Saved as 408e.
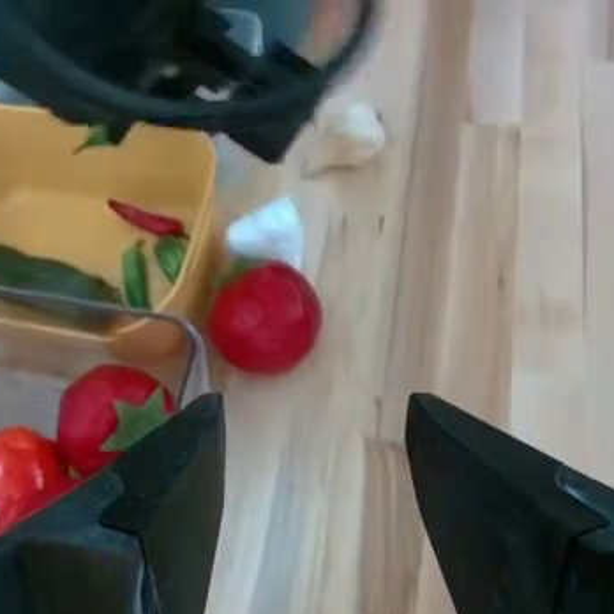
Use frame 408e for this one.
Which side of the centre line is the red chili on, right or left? left
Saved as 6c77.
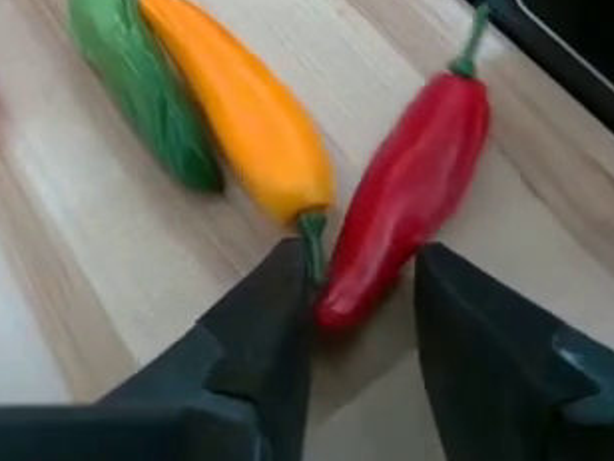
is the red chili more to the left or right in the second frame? right
